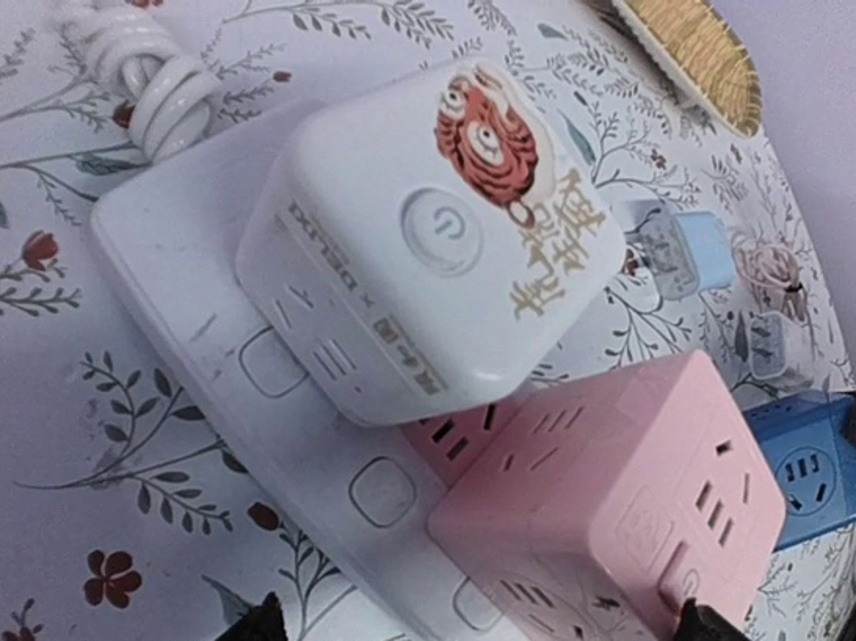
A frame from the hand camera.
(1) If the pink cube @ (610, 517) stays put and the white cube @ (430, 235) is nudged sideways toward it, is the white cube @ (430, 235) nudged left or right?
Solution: Right.
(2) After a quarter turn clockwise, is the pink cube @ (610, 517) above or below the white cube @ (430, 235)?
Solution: Below.
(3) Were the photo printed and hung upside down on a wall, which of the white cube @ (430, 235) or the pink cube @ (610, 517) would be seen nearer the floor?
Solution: The white cube.
